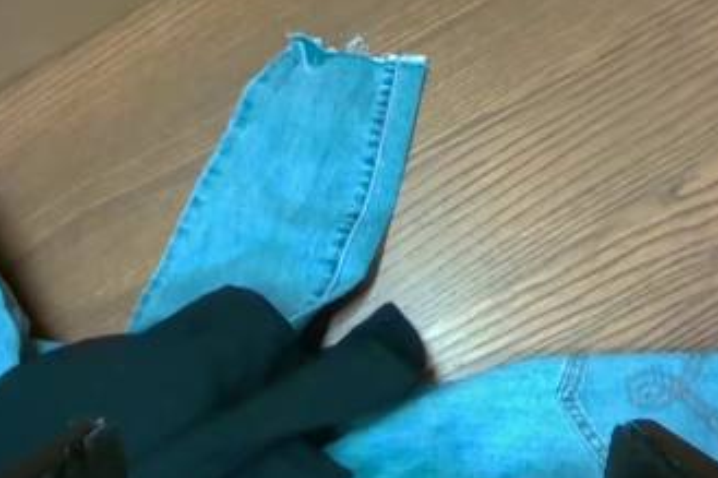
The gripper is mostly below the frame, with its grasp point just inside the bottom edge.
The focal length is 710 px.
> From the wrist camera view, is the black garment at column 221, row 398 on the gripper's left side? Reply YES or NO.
YES
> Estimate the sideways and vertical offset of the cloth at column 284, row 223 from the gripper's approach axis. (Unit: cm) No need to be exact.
6cm to the left / 17cm down
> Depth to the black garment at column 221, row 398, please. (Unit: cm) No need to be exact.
43cm
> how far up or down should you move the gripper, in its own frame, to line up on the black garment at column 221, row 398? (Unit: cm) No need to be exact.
22cm down
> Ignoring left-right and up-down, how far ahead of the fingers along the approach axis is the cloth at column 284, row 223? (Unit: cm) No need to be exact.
40cm
